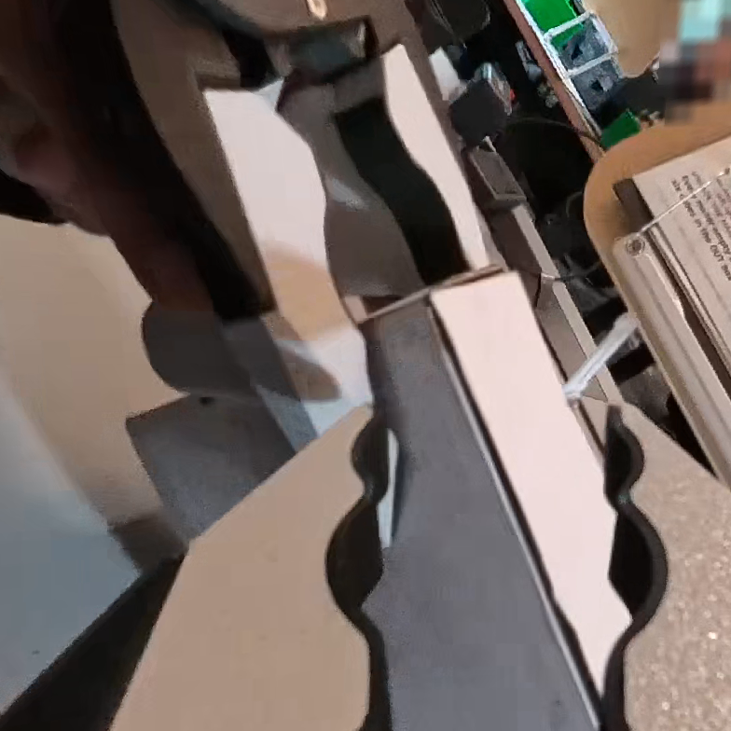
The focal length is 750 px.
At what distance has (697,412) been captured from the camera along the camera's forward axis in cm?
41.2

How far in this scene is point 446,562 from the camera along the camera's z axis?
0.586 ft

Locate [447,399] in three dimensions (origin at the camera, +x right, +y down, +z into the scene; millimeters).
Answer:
(19, 9, 168)

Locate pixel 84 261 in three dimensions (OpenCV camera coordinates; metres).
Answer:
(-0.098, -0.034, 0.305)

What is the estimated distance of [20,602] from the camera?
8.22 inches

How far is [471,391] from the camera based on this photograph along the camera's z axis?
0.546ft

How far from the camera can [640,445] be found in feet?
0.365

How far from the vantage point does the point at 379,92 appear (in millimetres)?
197

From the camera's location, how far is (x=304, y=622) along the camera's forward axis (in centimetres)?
8.3

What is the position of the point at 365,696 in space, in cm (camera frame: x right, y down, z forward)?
(0.0, 3.3, 7.3)

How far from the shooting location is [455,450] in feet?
0.558

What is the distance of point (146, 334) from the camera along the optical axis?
0.195 meters
